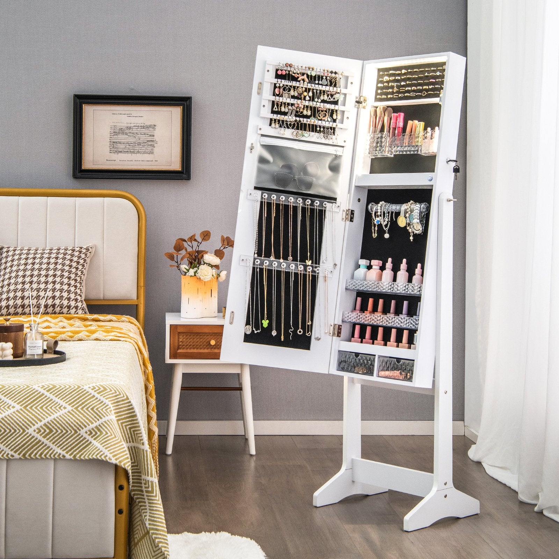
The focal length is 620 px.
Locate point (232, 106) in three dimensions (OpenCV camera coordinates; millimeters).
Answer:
(-271, -1009, 3604)

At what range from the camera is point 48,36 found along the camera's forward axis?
3500 millimetres

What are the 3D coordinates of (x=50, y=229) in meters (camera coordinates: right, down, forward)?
(-1.25, -0.28, 3.39)

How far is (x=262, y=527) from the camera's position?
231 centimetres

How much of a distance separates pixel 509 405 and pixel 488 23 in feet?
6.66

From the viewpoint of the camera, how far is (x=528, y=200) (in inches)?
112

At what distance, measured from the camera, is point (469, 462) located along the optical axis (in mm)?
3184

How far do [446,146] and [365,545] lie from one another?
4.94 ft

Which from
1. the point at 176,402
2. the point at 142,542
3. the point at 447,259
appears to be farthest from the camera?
the point at 176,402

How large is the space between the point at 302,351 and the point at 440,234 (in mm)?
722

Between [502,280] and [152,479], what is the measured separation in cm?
213

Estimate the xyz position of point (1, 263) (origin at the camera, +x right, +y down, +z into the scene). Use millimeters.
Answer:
(-1423, -83, 3172)

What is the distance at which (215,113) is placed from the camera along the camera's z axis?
3.60 meters

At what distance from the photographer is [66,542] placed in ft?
5.32

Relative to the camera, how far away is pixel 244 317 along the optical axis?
2.56m

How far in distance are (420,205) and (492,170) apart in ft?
3.41

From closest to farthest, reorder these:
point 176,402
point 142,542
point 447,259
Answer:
point 142,542, point 447,259, point 176,402

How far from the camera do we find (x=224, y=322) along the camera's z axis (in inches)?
116

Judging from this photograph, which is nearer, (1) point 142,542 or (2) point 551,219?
(1) point 142,542

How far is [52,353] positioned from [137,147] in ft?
5.70

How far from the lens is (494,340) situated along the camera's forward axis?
10.5 feet

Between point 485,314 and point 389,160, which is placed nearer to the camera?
point 389,160

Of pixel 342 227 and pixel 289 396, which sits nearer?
pixel 342 227
